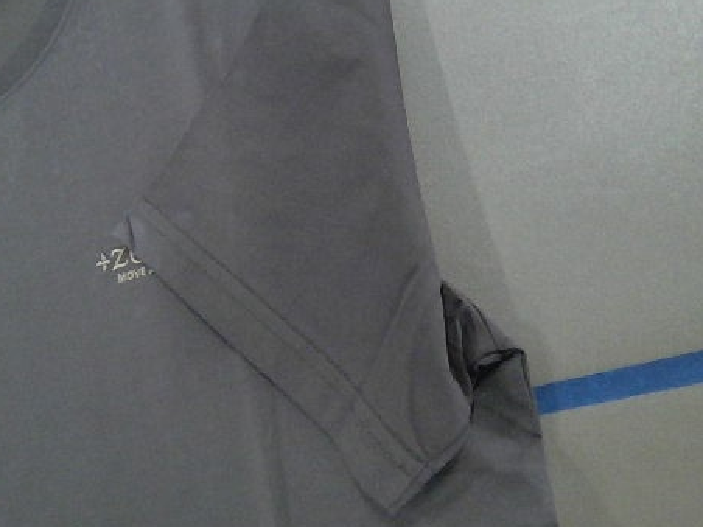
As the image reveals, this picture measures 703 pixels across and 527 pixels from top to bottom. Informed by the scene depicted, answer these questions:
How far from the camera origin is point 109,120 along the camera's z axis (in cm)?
33.5

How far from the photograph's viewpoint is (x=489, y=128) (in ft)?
0.888

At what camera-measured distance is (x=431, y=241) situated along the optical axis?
0.266 metres

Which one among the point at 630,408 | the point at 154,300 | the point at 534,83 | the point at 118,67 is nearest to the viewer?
the point at 630,408

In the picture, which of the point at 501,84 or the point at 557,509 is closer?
the point at 557,509

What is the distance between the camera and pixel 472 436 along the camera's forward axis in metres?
0.253

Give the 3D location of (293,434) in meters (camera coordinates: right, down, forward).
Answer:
(-0.023, 0.067, 0.277)

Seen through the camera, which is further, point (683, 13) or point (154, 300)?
point (154, 300)

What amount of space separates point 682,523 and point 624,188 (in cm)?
11.1

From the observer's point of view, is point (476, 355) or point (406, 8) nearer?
point (476, 355)

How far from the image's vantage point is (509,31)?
10.76 inches

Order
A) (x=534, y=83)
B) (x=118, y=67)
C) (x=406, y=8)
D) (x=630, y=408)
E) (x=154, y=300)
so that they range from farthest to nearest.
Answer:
(x=118, y=67), (x=154, y=300), (x=406, y=8), (x=534, y=83), (x=630, y=408)

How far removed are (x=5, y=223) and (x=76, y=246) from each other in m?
0.048

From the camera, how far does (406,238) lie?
27.1 centimetres

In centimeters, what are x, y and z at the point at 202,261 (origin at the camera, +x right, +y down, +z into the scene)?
(-6.3, -0.1, 30.4)

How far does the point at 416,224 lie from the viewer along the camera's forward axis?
0.886ft

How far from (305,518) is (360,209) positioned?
0.121 meters

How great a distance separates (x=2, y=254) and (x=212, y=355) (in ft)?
0.430

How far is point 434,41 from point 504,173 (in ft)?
0.200

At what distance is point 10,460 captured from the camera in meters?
0.328

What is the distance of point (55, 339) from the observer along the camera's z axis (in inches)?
12.91

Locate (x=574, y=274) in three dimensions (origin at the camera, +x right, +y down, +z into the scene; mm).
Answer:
(77, 4, 252)

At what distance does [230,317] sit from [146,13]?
0.499 feet
